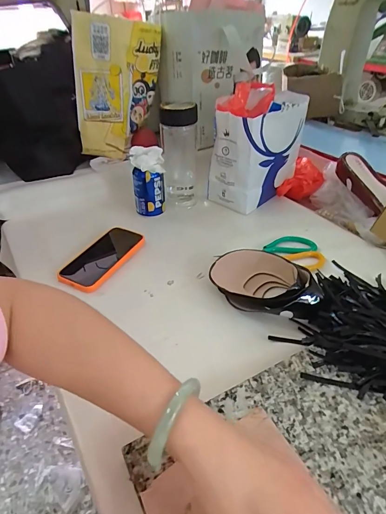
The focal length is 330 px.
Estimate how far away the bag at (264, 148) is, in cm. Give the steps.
Opposite edges: (272, 84), (246, 214)
True span ≈ 30.0 cm
Span in the image = √((272 − 246)² + (214 − 84)²) = 133 px
Depth = focal length × true span ÷ span in the image = 330 × 30.0 ÷ 133 = 74.4 cm
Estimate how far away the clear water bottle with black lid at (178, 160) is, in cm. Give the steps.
Opposite edges: (178, 103), (178, 204)
True span ≈ 22.0 cm
Span in the image = 204 − 103 = 101 px
Depth = focal length × true span ÷ span in the image = 330 × 22.0 ÷ 101 = 71.9 cm
